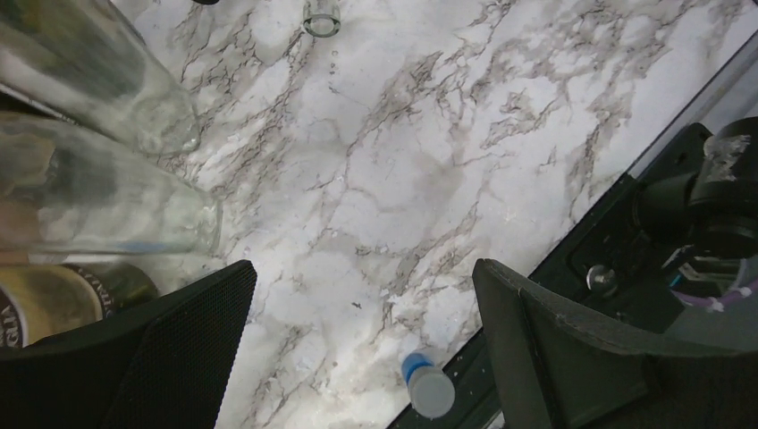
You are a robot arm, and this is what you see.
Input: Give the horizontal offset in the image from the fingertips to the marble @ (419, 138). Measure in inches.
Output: right by 1.7
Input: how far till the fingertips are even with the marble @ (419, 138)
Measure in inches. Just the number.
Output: 8.1
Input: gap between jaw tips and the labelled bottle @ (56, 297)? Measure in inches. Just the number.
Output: 7.1
